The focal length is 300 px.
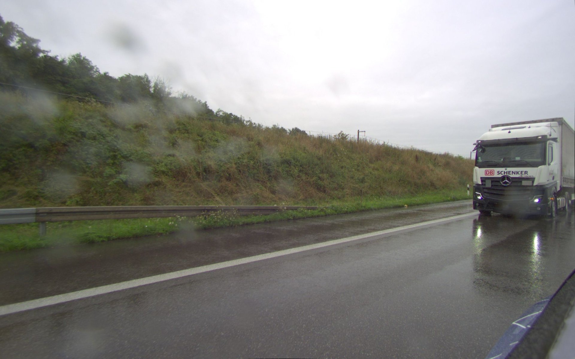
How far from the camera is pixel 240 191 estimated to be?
14290 mm

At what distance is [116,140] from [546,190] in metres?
17.2

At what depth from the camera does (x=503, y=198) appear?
11.8 m

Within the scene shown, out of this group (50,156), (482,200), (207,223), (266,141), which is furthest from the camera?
(266,141)

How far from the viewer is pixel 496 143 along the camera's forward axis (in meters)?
13.5

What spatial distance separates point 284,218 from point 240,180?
4.50m

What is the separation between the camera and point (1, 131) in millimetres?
9770

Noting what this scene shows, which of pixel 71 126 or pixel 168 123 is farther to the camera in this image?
pixel 168 123

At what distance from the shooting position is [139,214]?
26.0ft

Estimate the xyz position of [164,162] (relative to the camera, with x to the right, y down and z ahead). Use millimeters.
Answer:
(-5229, -554, 13013)

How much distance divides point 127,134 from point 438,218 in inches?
537

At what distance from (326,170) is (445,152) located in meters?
30.1

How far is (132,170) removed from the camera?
11914 mm

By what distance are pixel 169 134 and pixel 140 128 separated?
1.44 m

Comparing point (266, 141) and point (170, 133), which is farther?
point (266, 141)

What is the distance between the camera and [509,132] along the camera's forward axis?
11913 millimetres

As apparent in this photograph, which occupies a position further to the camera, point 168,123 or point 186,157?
point 168,123

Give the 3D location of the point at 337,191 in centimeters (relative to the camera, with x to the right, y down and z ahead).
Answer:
(324, 90, 1806)

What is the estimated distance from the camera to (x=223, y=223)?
30.1 feet

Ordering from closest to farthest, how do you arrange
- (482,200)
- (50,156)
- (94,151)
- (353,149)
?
1. (50,156)
2. (94,151)
3. (482,200)
4. (353,149)

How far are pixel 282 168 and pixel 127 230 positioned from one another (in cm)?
1068

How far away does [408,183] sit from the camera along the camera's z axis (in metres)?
24.9

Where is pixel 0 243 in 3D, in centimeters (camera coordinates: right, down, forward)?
(-572, 132, 601)
